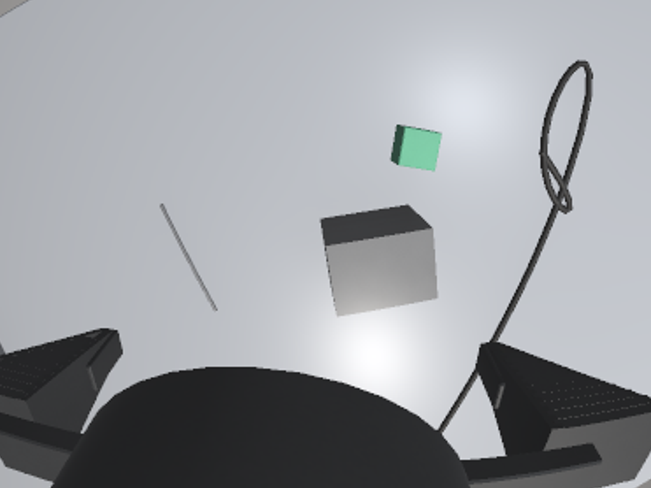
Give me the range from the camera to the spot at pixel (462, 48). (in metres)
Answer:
about 0.264 metres
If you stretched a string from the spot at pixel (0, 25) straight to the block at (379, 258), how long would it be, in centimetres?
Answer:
about 30.9 centimetres
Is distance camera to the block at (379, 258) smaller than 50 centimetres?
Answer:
yes
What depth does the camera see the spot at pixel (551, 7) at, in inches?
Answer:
about 10.1 inches
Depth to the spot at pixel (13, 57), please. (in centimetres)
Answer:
about 24.2 centimetres
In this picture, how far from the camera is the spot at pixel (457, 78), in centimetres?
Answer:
about 27.0 centimetres
